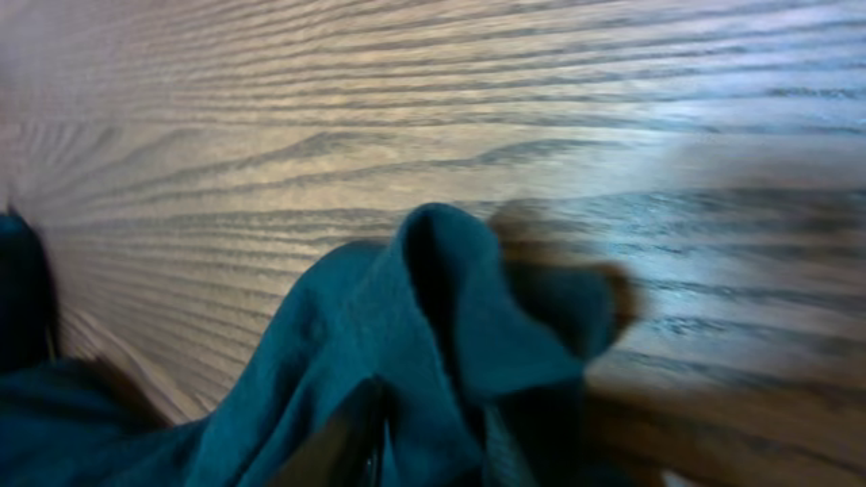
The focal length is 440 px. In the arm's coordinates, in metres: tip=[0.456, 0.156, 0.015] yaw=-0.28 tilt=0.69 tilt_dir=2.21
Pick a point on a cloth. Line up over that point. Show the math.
Cloth: at (512, 340)
Where the gripper would land: (479, 372)
Error right in the picture ≈ 0.012 m
Error up in the picture ≈ 0.012 m
Picture right, in the arm's axes = (cos(yaw), sin(yaw)) = (cos(-0.28), sin(-0.28)) = (0.961, -0.276)
Picture up, in the arm's axes = (-sin(yaw), cos(yaw)) = (0.276, 0.961)
Move = error right × picture right + error up × picture up = 0.012 × (0.961, -0.276) + 0.012 × (0.276, 0.961) = (0.015, 0.008) m
Target = tip + move = (0.456, 0.156) + (0.015, 0.008) = (0.471, 0.164) m
Length of the move = √(0.015² + 0.008²) = 0.017 m
Already lined up (within 0.02 m)? 0.017 < 0.02, so yes
